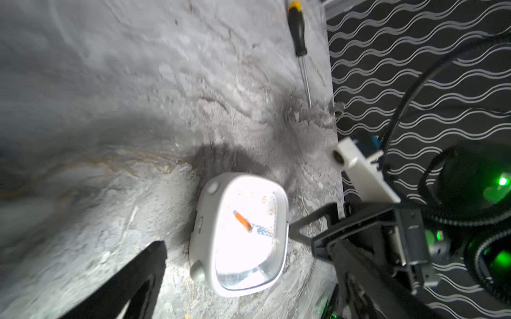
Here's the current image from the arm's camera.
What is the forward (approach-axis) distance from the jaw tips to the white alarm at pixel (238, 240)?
Roughly 4.2 centimeters ahead of the tips.
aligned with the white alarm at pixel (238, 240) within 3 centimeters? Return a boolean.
false
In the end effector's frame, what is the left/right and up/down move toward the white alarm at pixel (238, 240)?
Go 1.1 centimeters to the left and 4.5 centimeters down.
